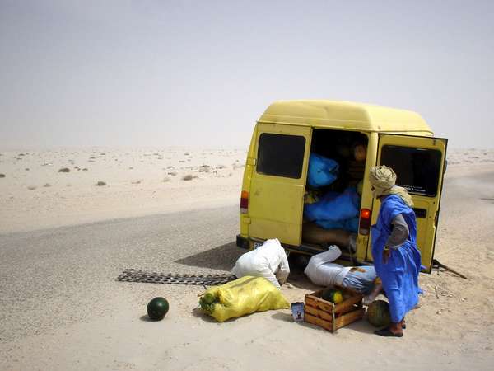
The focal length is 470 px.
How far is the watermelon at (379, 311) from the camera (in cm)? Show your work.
Edge pixels: (378, 299), (378, 327)
Real size ≈ 32.5 cm
Size in the image = 327 - 299 = 28 px
Distance from the camera = focal length * real size / size in the image = 470 * 32.5 / 28 = 545.5 cm
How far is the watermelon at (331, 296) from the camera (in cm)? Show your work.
Edge pixels: (321, 296), (343, 296)
Real size ≈ 25.3 cm
Size in the image = 343 - 321 = 22 px
Distance from the camera = focal length * real size / size in the image = 470 * 25.3 / 22 = 540.5 cm
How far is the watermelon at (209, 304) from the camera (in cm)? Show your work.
Edge pixels: (209, 292), (209, 314)
Real size ≈ 24.8 cm
Size in the image = 314 - 292 = 22 px
Distance from the camera = focal length * real size / size in the image = 470 * 24.8 / 22 = 529.8 cm
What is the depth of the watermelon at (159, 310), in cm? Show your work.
Edge pixels: (157, 296), (157, 320)
Real size ≈ 27.7 cm
Size in the image = 320 - 296 = 24 px
Distance from the camera = focal length * real size / size in the image = 470 * 27.7 / 24 = 542.5 cm
